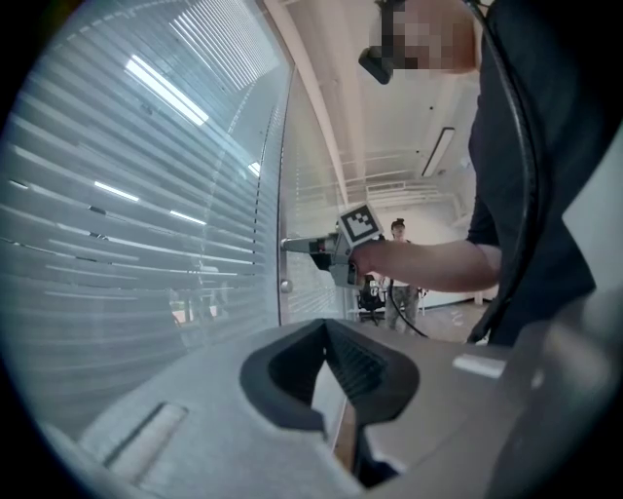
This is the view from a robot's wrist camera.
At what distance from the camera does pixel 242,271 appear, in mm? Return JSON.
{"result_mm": 232}
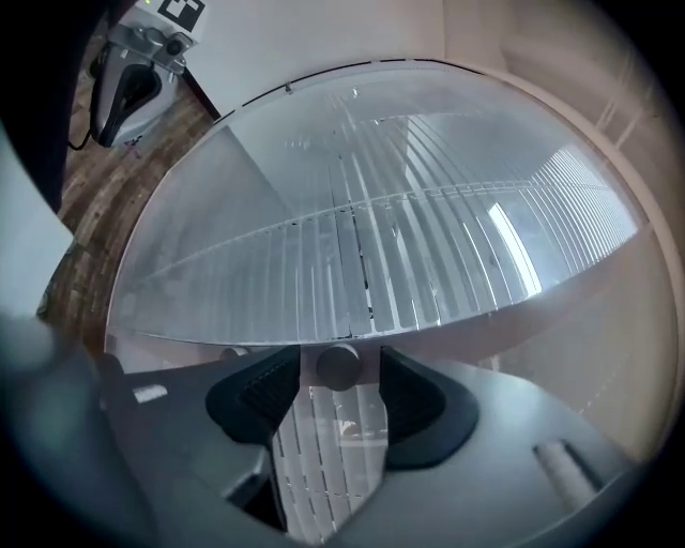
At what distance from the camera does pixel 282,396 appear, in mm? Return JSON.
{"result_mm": 70}
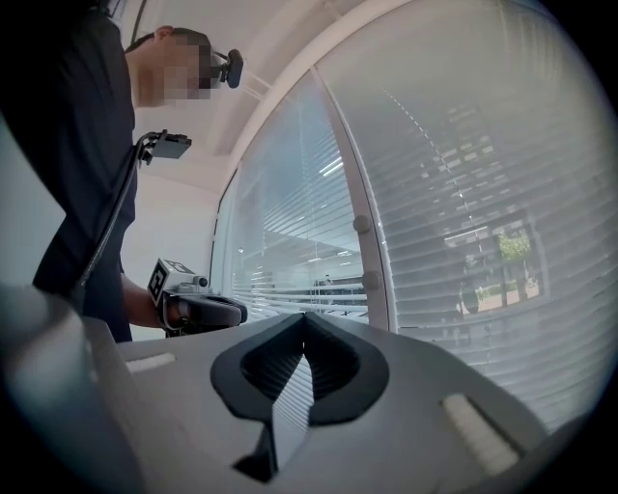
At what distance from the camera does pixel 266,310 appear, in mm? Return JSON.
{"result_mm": 483}
